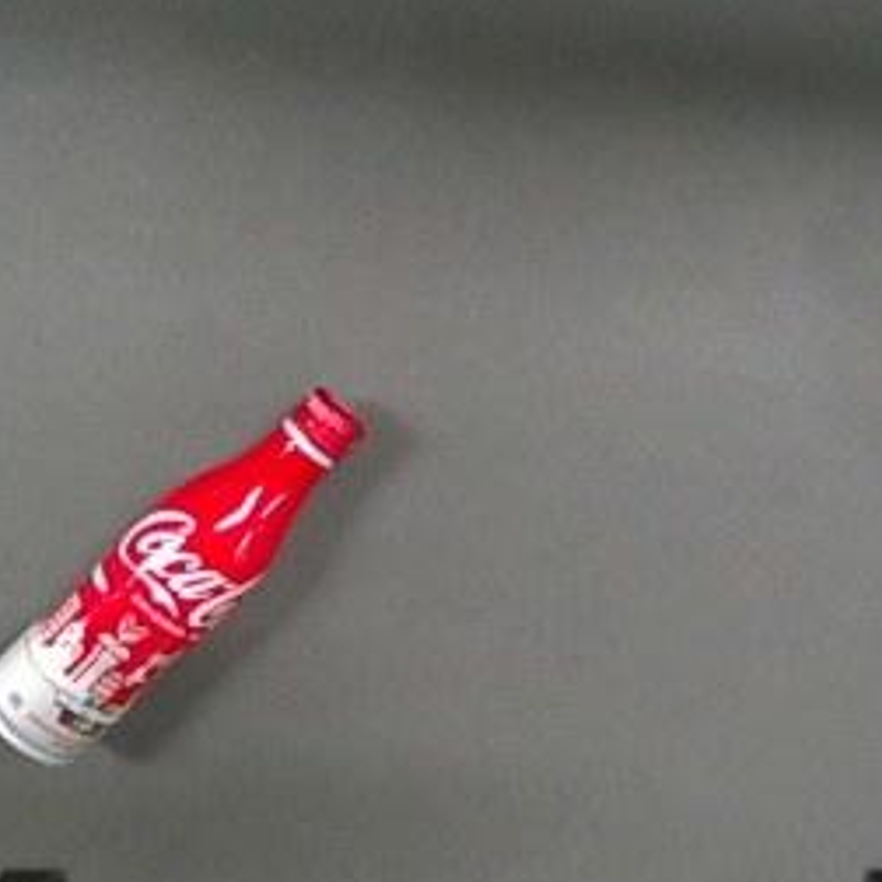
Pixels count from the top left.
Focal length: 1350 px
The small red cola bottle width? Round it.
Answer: 5 cm
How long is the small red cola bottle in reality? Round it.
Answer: 19 cm
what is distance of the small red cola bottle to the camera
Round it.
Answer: 54 cm
